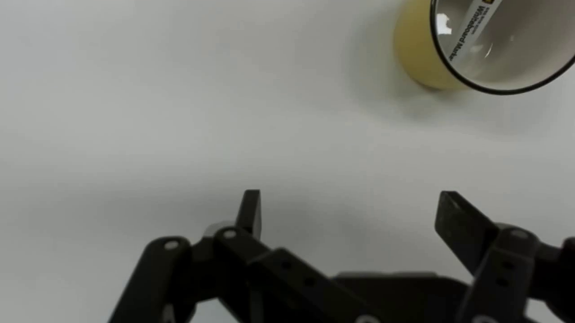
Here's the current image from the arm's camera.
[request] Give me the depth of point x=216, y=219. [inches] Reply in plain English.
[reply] The depth of point x=216, y=219 is 11.8 in.
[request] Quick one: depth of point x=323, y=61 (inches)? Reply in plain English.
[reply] From the viewpoint of this photo, point x=323, y=61 is 10.6 in away.
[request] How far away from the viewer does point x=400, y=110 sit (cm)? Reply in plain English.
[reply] The camera is separated from point x=400, y=110 by 27.6 cm.
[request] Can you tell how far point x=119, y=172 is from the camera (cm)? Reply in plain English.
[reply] Relative to the camera, point x=119, y=172 sits at a depth of 29.3 cm.
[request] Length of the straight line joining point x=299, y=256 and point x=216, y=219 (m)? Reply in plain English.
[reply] As the crow flies, point x=299, y=256 to point x=216, y=219 is 0.082 m.
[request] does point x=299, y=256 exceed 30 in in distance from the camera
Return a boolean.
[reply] false
